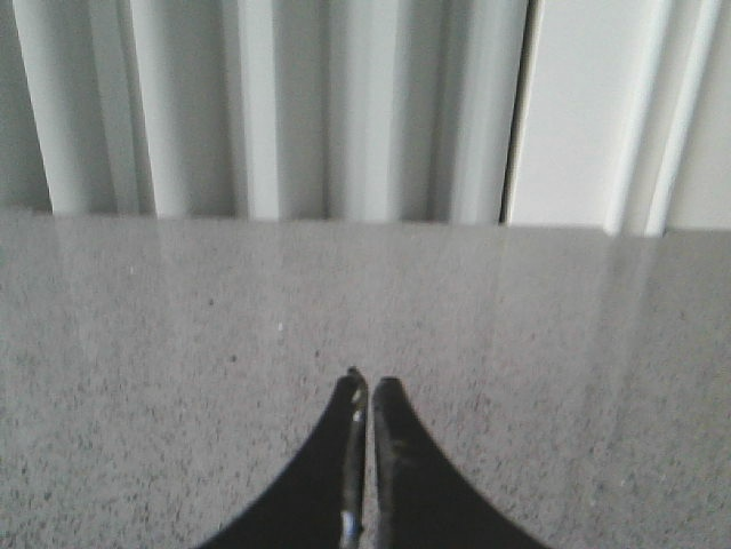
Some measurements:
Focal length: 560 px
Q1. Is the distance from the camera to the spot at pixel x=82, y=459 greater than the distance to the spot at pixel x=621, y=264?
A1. No

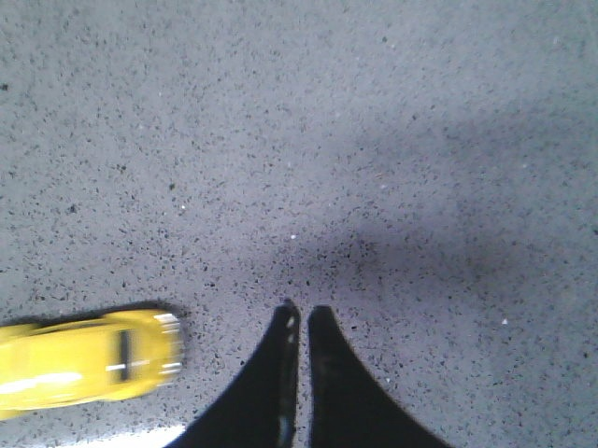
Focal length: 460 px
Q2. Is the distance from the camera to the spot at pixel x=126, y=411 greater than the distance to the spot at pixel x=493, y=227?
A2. No

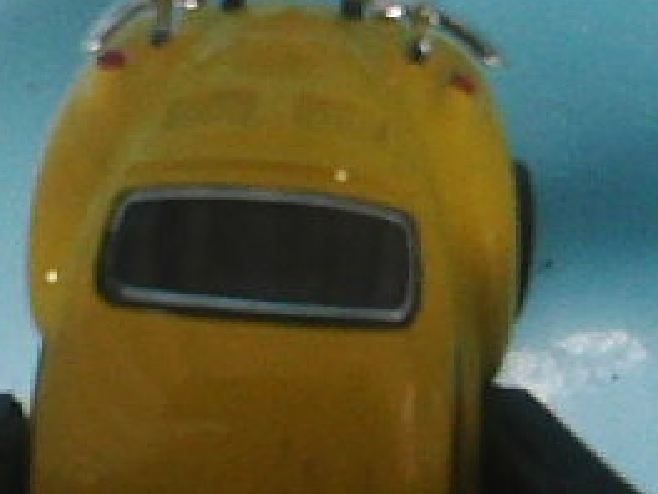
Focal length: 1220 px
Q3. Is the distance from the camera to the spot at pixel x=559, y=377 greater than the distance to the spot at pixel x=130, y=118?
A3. Yes

